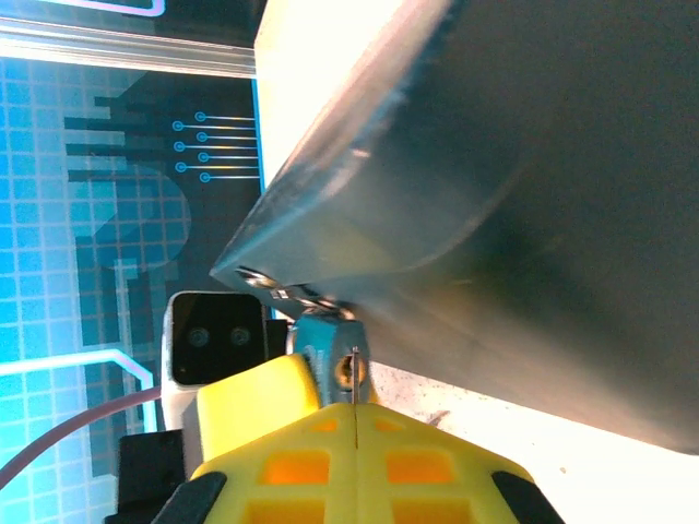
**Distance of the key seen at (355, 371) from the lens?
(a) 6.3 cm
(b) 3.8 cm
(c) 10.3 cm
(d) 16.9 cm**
(c)

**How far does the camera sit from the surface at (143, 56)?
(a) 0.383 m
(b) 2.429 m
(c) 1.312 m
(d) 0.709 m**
(d)

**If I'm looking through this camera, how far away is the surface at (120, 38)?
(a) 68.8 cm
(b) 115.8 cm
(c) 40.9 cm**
(a)

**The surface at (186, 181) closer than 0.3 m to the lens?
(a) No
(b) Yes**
(a)

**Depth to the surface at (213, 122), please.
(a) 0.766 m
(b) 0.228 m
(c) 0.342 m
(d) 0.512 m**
(a)

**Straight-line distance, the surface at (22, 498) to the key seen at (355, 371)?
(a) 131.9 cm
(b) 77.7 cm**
(b)

